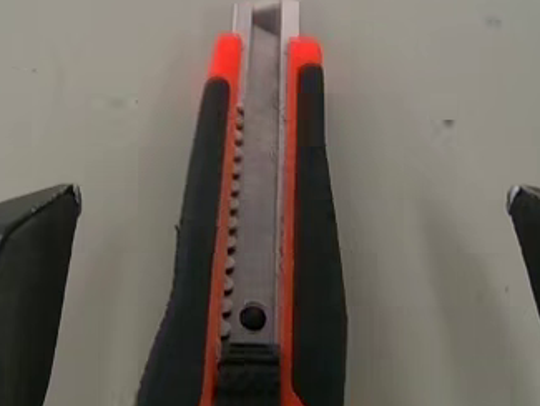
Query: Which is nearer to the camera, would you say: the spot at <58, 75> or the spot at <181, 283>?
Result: spot at <181, 283>
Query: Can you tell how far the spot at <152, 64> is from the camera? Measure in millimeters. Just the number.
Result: 174
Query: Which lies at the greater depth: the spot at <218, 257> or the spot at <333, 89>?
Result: spot at <333, 89>
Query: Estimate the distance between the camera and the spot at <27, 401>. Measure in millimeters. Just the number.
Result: 80
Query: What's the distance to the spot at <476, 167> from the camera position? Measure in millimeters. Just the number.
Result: 163
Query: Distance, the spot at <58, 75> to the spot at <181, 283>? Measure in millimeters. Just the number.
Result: 81
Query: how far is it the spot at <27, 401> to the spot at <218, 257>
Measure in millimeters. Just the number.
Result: 52
